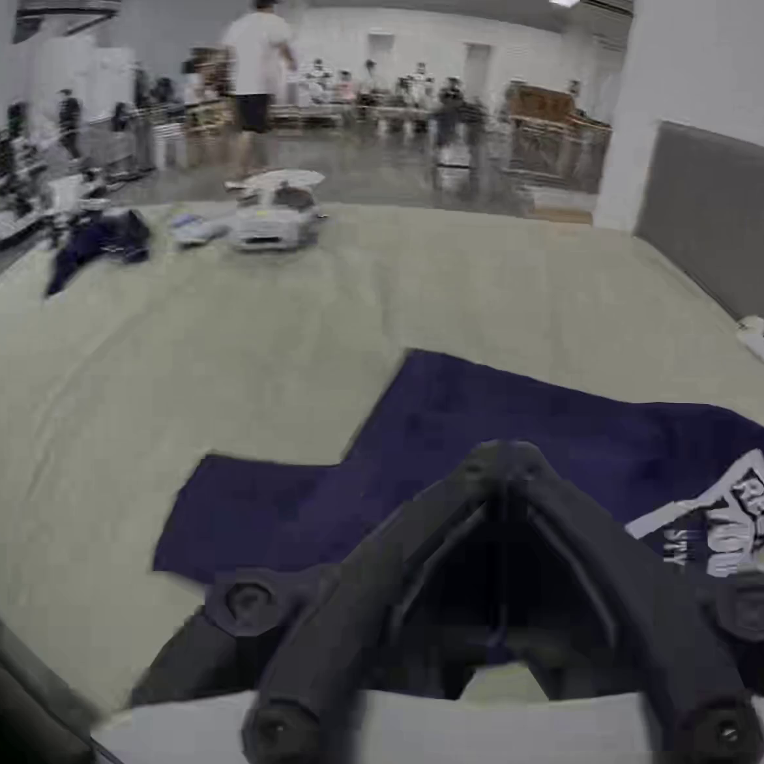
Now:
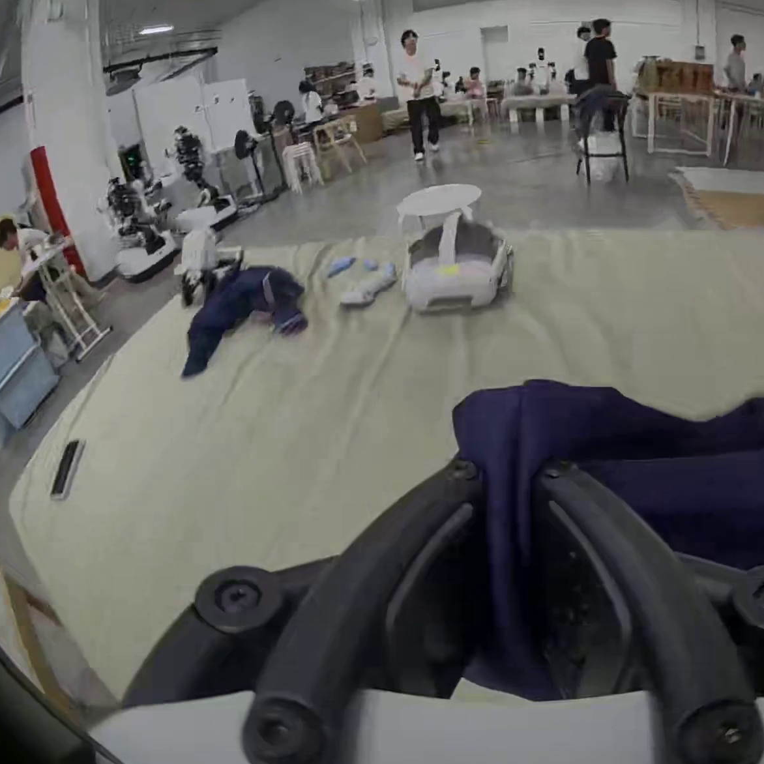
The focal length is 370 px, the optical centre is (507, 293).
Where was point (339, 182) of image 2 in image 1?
[203, 170]
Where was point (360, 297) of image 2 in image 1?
[195, 238]
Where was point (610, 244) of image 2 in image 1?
[416, 217]
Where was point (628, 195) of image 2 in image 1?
[474, 204]
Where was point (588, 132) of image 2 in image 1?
[444, 143]
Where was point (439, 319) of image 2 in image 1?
[253, 256]
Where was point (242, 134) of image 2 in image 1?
[120, 106]
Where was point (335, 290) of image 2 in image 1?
[177, 234]
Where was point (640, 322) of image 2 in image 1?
[417, 266]
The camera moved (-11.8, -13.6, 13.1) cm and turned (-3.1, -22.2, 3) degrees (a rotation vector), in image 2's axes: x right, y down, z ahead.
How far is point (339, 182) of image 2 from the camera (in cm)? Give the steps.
Match in image 1: (203, 170)
Lens distortion: too large to triangulate
Estimated depth ≈ 381.5 cm
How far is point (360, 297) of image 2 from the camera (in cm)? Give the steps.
Match in image 1: (195, 238)
Lens distortion: too large to triangulate
Estimated depth ≈ 68.3 cm
